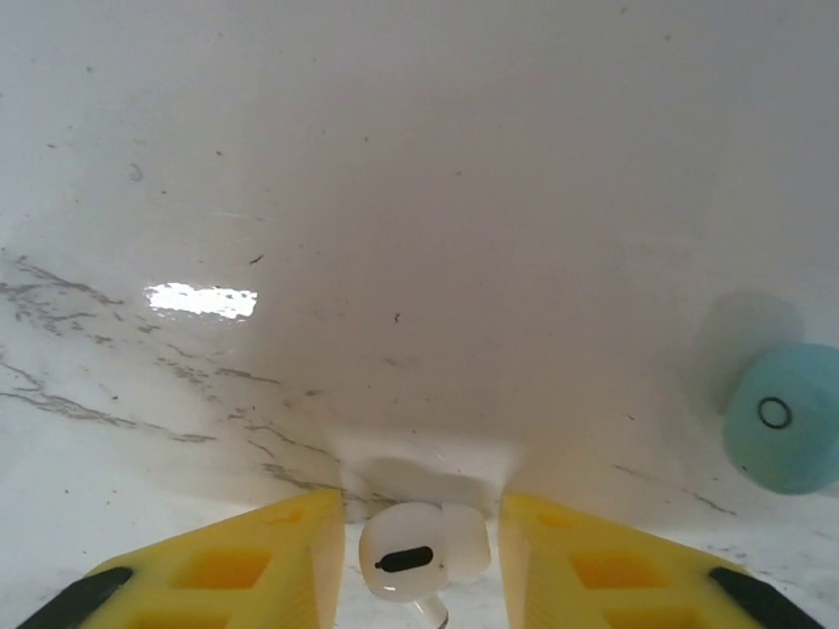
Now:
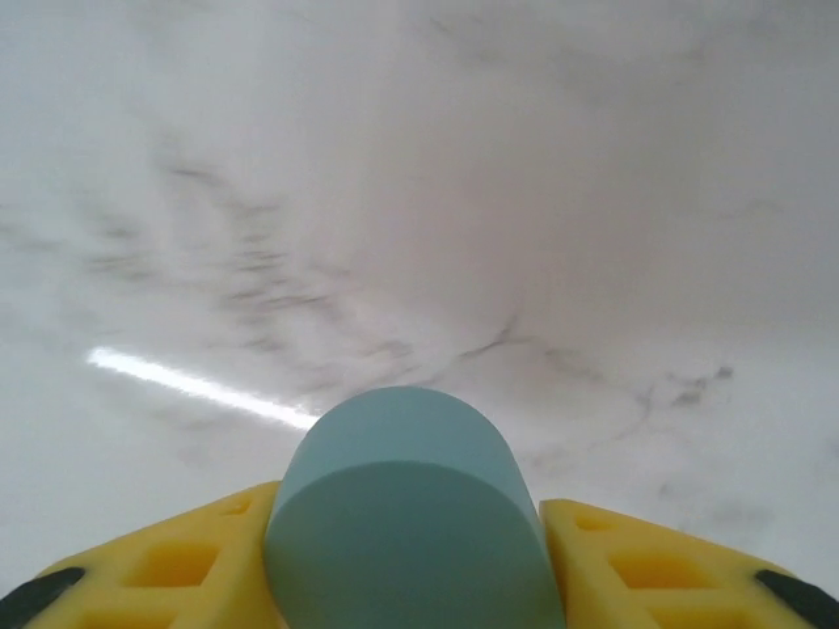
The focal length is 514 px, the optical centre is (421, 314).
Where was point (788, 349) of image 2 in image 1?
out of view
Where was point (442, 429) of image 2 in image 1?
moved
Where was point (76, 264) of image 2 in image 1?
out of view
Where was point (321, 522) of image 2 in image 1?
moved
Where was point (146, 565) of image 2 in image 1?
on the gripper
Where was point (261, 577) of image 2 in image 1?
on the gripper
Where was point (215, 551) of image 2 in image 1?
on the gripper
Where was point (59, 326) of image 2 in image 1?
out of view
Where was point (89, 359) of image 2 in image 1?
out of view
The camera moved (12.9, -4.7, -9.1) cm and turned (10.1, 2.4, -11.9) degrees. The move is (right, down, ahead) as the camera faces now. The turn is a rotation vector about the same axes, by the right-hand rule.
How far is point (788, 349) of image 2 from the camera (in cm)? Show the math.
In image 1: out of view, so can't triangulate
Depth ≈ 12.1 cm
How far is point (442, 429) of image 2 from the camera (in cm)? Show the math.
In image 1: it moved, so can't triangulate
Depth ≈ 7.0 cm
